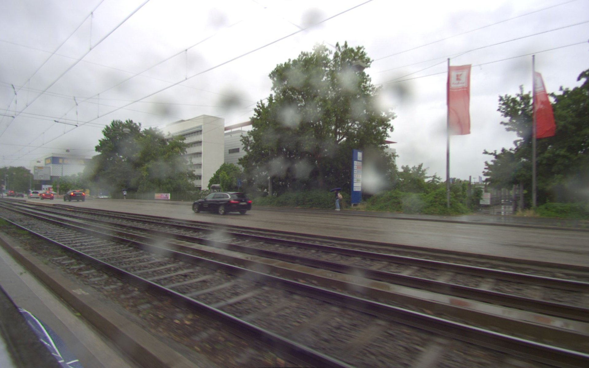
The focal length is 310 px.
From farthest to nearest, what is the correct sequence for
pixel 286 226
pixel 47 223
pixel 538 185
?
pixel 538 185
pixel 47 223
pixel 286 226

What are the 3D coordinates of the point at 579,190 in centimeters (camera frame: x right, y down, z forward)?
(1795, 47, 1895)

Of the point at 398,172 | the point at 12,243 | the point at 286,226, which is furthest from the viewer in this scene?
the point at 398,172

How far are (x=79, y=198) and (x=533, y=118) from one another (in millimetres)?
52183

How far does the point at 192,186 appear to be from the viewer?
57.5 m

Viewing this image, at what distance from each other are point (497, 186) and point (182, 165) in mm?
51565

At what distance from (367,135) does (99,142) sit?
56.5 meters

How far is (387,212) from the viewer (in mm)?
21895

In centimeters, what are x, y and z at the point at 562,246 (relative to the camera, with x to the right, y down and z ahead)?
(762, 173, 856)

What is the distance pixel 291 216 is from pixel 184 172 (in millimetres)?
45441

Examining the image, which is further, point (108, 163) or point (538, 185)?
point (108, 163)

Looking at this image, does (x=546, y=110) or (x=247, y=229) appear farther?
(x=546, y=110)

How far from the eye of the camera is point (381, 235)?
1067 centimetres

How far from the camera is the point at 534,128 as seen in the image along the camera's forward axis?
21744mm

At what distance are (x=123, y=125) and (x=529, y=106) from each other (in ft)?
221

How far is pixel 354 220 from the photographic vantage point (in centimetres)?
1762

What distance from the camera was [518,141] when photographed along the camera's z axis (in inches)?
916

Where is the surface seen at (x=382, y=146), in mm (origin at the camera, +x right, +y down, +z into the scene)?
(9695, -3700, 32227)

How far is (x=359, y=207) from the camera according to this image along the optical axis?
82.2 ft

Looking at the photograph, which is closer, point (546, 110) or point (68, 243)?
point (68, 243)

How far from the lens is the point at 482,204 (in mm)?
22619

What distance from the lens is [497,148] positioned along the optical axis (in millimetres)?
22011

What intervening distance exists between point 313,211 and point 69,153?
46.6 meters
